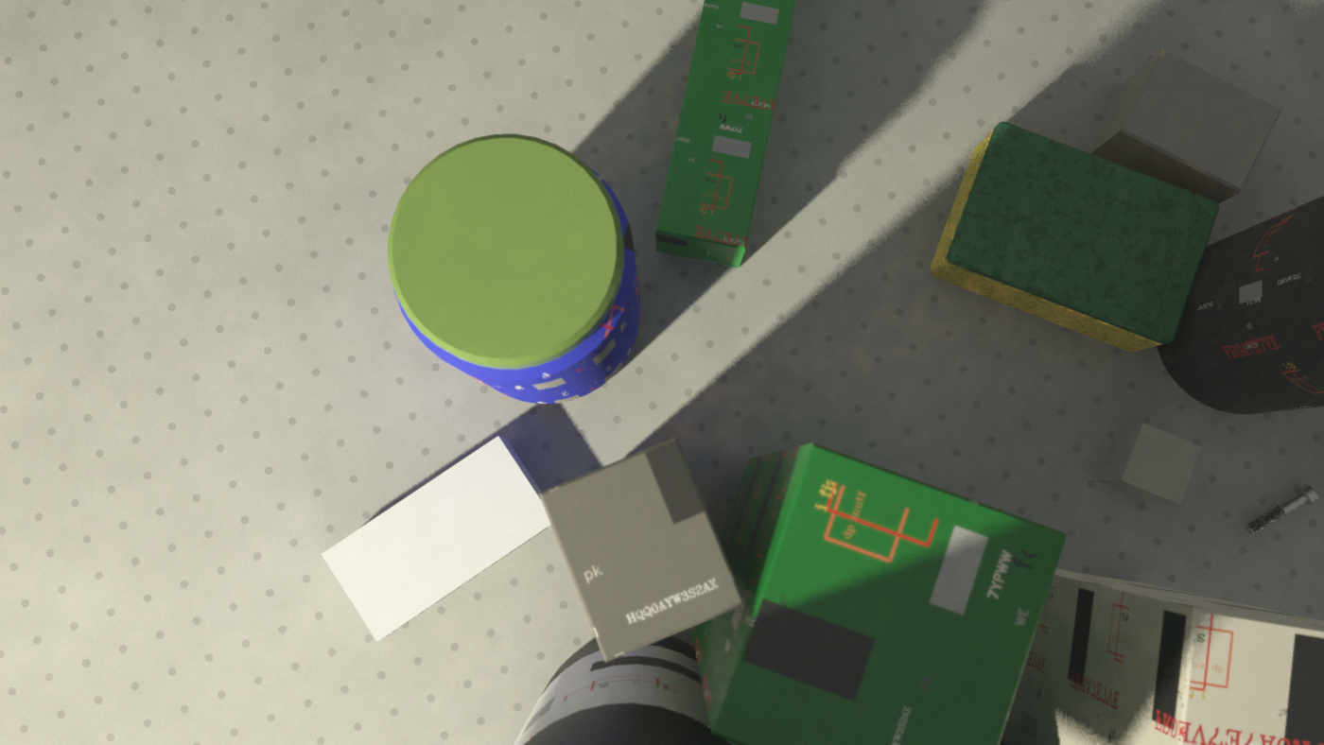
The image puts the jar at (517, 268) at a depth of 35 cm.
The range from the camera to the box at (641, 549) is 28 cm.
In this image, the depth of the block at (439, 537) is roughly 46 cm.
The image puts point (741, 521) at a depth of 40 cm.
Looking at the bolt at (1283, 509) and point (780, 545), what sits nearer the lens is point (780, 545).
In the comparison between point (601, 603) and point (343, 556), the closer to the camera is point (601, 603).
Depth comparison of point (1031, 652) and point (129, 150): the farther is point (129, 150).
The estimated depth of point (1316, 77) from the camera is 50 cm.
